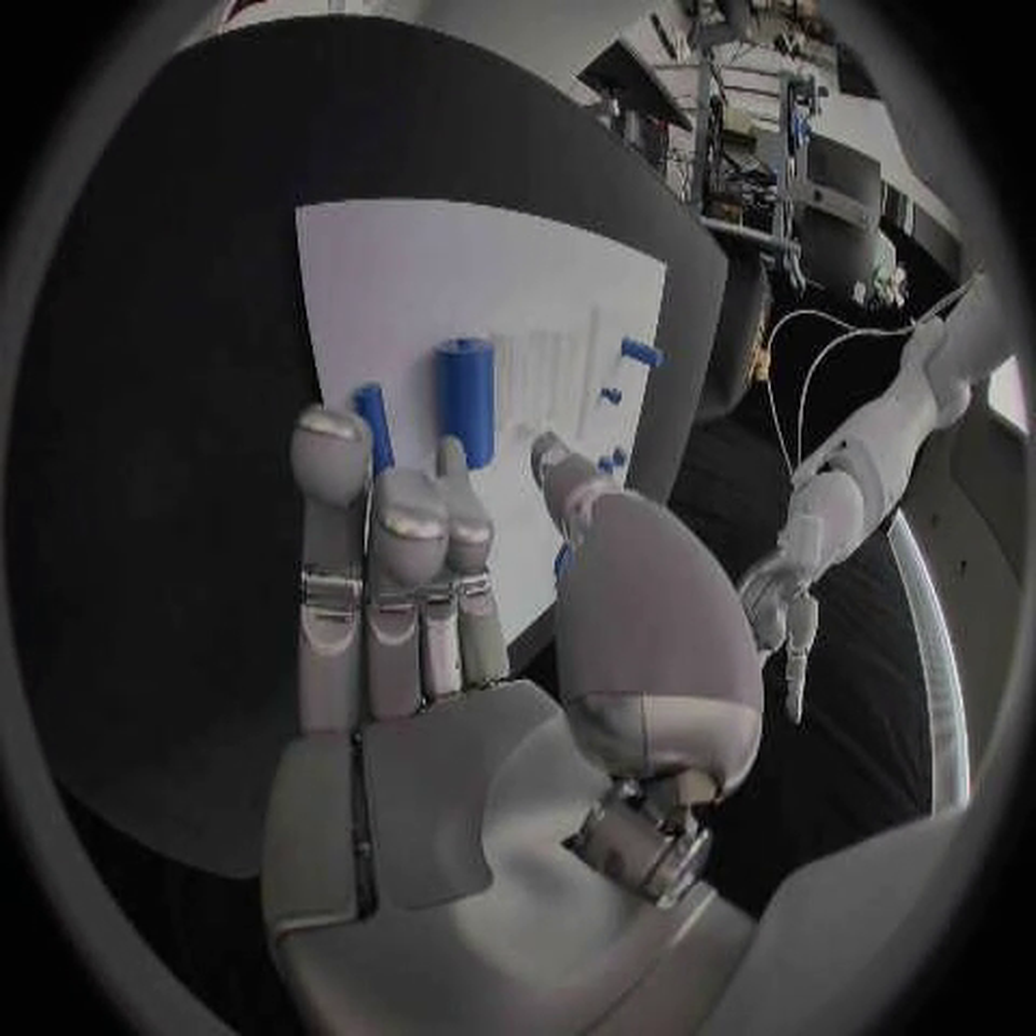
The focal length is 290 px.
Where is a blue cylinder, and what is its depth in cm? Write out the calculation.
Location: (465, 398)
Opposite edges: (437, 403), (495, 403)
Apparent span = 495 − 437 = 58 px
True span ≈ 3.3 cm
Depth = focal length × true span ÷ apparent span = 290 × 3.3 ÷ 58 = 16.5 cm
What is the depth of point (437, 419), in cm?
17.8
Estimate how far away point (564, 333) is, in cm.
21.5
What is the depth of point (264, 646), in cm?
15.0
